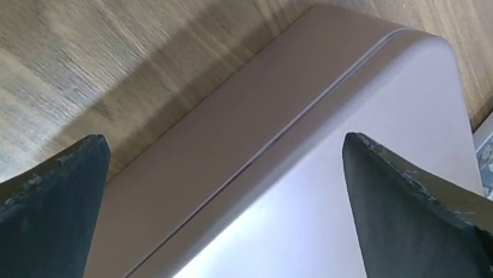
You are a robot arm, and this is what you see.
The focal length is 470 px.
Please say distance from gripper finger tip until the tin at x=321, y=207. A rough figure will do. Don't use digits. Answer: Six centimetres
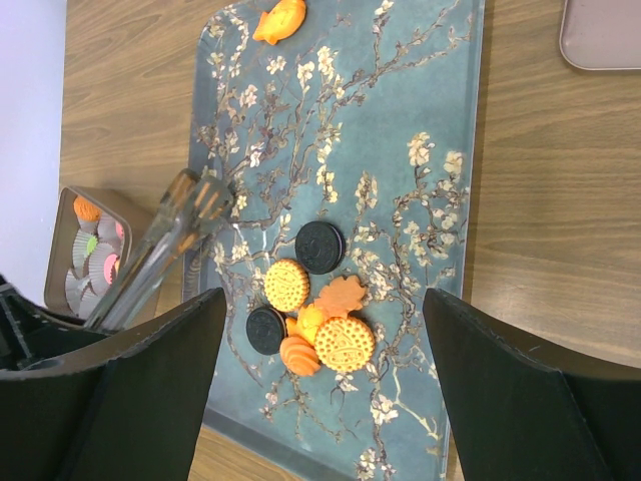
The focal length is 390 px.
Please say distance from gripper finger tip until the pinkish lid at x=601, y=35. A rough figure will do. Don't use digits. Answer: Twenty-four centimetres
